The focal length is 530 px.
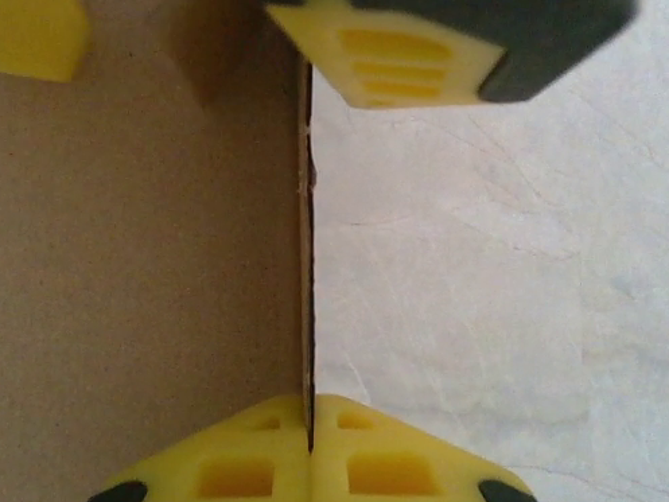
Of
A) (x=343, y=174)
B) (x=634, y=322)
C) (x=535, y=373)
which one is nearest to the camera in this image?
(x=343, y=174)

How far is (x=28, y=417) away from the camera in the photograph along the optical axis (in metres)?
0.125

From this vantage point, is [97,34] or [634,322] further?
[634,322]

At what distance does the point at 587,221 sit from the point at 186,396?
16.5 centimetres

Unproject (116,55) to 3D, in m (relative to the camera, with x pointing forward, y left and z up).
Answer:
(0.134, 0.058, 0.052)

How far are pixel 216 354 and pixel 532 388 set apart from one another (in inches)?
4.69

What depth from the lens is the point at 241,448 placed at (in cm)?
7.3

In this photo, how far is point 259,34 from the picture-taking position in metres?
0.141

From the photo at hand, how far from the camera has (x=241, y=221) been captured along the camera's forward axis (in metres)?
0.136

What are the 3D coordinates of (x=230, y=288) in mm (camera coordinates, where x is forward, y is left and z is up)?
(134, 27, -10)

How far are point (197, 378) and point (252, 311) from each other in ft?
0.070

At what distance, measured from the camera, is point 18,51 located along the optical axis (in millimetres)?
96

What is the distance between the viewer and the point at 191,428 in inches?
5.11

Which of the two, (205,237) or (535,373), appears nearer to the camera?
(205,237)

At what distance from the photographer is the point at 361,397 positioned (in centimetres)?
16.4

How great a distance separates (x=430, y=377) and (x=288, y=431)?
10.5cm

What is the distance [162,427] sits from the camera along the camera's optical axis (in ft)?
0.424
